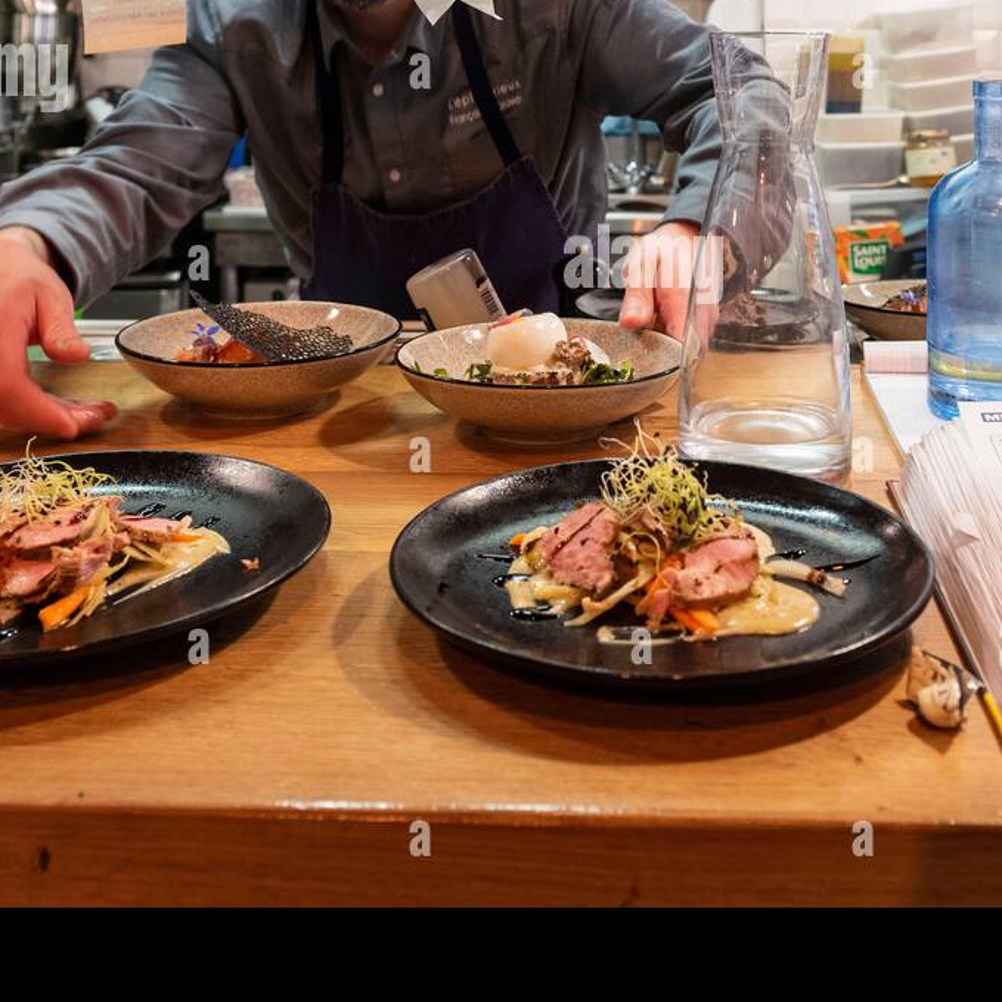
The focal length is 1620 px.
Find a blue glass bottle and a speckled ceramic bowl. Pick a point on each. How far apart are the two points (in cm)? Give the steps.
Blue glass bottle: pixel (999, 270), depth ≈ 104.1 cm
Speckled ceramic bowl: pixel (257, 378), depth ≈ 105.5 cm
Difference across the image ≈ 48.7 cm
Depth difference = 105.5 - 104.1 = 1.4 cm
Straight-line distance = sqrt(difference across the image^2 + depth difference^2) = sqrt(48.7^2 + 1.4^2) = 48.7 cm
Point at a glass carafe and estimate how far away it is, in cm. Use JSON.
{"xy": [766, 272], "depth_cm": 94.7}
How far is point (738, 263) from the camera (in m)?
0.95
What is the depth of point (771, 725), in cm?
69.0
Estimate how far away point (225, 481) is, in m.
0.91
